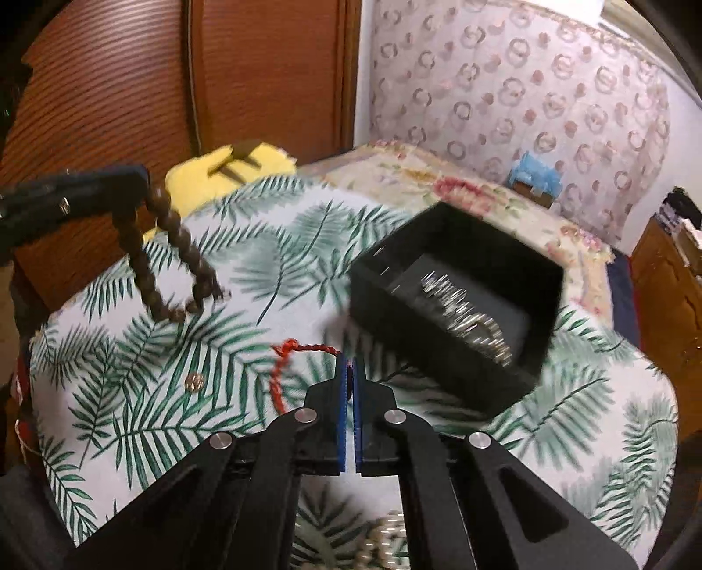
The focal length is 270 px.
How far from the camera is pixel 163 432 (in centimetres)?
13.1

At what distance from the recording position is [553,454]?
0.402 ft

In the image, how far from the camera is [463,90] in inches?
53.20

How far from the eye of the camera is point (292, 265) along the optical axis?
0.786 feet

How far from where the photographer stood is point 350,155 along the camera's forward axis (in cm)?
110.7

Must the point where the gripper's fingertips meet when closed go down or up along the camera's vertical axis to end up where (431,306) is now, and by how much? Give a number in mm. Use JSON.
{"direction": "up", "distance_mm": 29}

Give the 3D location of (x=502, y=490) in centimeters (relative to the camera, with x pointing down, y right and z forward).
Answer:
(4.8, 3.8, 4.6)

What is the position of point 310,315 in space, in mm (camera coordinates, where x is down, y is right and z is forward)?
(15, -29, 203)

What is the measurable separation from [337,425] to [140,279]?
118 millimetres

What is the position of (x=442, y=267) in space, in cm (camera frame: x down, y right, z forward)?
(-2.6, 8.6, 24.0)

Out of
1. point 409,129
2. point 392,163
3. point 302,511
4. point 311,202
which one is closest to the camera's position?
point 302,511

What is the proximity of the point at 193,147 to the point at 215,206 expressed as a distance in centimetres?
58.7

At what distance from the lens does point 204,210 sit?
31.4cm

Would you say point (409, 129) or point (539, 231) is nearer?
point (539, 231)

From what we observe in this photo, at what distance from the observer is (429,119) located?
1641 mm

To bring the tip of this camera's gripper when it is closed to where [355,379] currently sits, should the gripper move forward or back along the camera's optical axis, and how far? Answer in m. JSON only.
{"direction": "back", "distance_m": 0.028}

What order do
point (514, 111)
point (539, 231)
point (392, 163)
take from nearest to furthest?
1. point (539, 231)
2. point (392, 163)
3. point (514, 111)

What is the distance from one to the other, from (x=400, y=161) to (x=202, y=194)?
0.923 m

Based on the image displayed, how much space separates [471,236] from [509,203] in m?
1.017

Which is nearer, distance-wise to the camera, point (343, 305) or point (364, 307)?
point (364, 307)

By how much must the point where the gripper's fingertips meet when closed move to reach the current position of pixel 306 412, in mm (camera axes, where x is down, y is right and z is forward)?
(1, -15, -48)

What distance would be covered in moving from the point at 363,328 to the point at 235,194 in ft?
0.921

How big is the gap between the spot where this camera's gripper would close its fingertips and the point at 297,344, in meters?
0.066

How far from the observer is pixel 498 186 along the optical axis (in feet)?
3.518

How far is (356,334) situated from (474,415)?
0.331 ft

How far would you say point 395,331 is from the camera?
6.45 inches

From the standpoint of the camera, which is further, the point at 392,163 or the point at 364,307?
the point at 392,163
